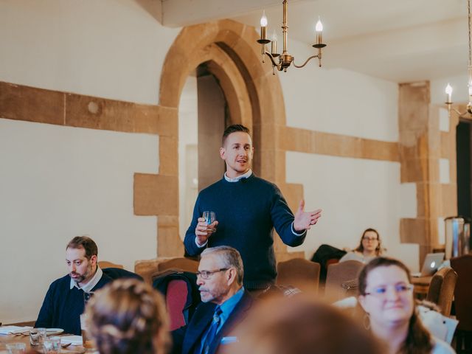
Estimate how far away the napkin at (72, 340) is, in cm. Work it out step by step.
Endpoints: (60, 340), (82, 340)
Real size ≈ 10.7 cm
Size in pixels = 82 − 60 = 22 px
Focal length ≈ 670 px
Distance from the camera = focal length × real size ÷ size in pixels = 670 × 10.7 ÷ 22 = 325.9 cm
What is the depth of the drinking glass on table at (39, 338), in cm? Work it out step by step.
Endpoints: (35, 328), (35, 347)
Real size ≈ 8.9 cm
Size in pixels = 347 − 328 = 19 px
Distance from the camera = focal length × real size ÷ size in pixels = 670 × 8.9 ÷ 19 = 313.8 cm
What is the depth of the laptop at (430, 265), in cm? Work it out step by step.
Endpoints: (413, 275), (443, 252)
Real size ≈ 41.0 cm
Size in pixels = √((443 − 413)² + (275 − 252)²) = 38 px
Distance from the camera = focal length × real size ÷ size in pixels = 670 × 41.0 ÷ 38 = 722.9 cm
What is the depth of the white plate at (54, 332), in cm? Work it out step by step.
Endpoints: (46, 332), (64, 330)
Real size ≈ 9.3 cm
Size in pixels = √((64 − 46)² + (332 − 330)²) = 18 px
Distance from the camera = focal length × real size ÷ size in pixels = 670 × 9.3 ÷ 18 = 346.2 cm
